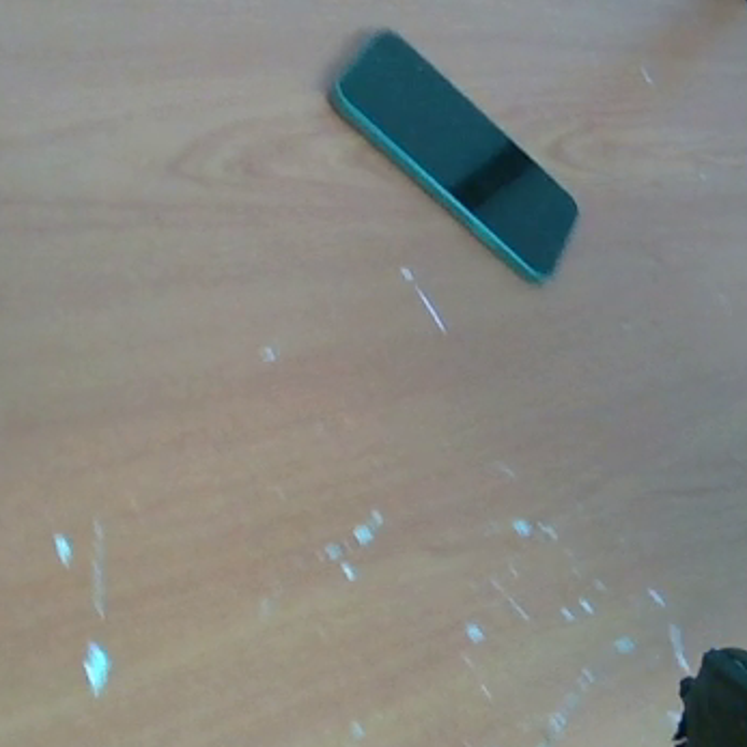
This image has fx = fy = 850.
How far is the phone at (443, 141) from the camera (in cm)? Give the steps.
Actual size ≈ 14.5 cm
Edge pixels: (354, 61), (562, 248)
Apparent size = √((562 − 354)² + (248 − 61)²) = 280 px
Depth = focal length × actual size ÷ apparent size = 850 × 14.5 ÷ 280 = 44.0 cm
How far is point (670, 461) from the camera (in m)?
0.425
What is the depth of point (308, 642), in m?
0.297
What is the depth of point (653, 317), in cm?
46.7
